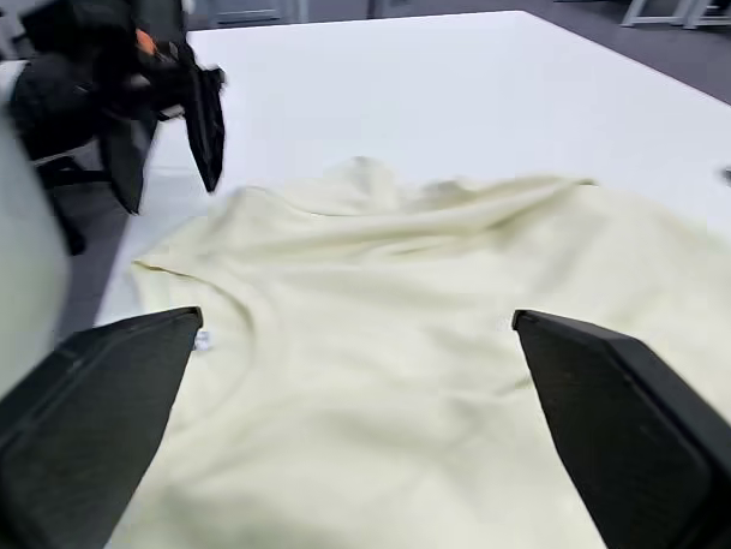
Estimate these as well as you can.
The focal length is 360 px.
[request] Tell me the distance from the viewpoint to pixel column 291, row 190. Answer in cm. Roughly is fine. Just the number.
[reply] 34
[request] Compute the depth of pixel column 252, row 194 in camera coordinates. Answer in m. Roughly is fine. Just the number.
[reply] 0.33
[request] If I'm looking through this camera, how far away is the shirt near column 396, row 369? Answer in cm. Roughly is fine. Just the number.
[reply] 21
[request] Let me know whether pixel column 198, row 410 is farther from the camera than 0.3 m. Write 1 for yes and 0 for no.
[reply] 0
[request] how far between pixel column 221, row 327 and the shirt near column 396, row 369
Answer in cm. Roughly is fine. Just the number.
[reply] 11
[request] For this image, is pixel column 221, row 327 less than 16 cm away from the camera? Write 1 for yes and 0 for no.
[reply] 0
